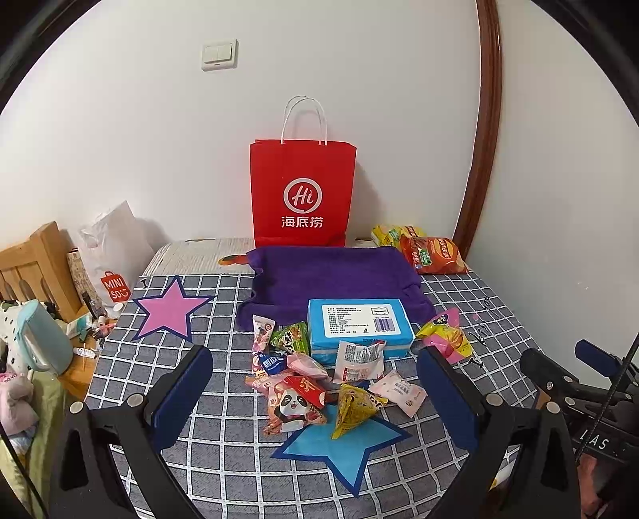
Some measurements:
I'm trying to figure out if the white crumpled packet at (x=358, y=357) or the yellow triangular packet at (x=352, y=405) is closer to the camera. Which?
yellow triangular packet

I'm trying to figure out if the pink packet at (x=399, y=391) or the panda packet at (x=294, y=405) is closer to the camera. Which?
panda packet

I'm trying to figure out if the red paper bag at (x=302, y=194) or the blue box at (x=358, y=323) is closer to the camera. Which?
blue box

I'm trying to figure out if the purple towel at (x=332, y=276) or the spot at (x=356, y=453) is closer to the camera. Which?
spot at (x=356, y=453)

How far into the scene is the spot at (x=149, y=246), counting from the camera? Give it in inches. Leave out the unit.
23.2

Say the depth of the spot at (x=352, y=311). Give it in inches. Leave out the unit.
14.8

